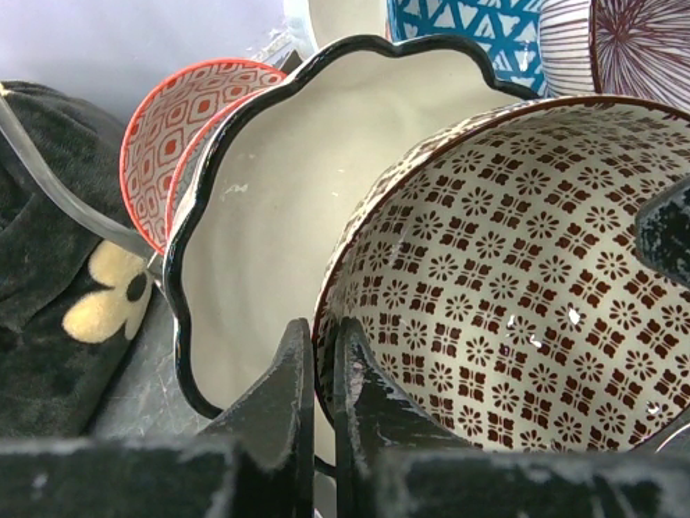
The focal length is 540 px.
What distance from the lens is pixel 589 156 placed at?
0.487 ft

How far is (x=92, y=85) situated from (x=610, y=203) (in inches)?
21.13

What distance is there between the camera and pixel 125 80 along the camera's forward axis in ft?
1.79

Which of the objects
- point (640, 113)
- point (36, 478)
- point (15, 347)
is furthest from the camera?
point (15, 347)

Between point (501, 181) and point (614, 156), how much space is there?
0.03 meters

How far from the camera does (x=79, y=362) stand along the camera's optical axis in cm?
40.1

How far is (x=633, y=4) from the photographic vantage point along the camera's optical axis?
194mm

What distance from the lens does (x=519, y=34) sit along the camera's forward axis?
25.9 centimetres

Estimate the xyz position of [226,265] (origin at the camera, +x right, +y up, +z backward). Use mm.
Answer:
(-32, -2, -146)

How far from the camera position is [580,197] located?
161 mm

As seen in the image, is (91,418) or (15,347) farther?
(91,418)

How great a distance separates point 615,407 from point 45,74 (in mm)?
576

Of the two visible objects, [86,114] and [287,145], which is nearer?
[287,145]

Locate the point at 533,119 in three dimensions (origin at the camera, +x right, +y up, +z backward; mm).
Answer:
(49, 36, -141)

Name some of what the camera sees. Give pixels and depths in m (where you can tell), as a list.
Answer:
- brown-checked bowl (526, 277): 0.179 m
- scalloped white bowl (262, 222): 0.154 m
- red-diamond bowl (185, 117)

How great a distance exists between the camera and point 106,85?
0.55 metres

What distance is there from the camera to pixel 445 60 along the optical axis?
0.491 feet

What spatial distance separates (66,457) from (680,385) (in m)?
0.16
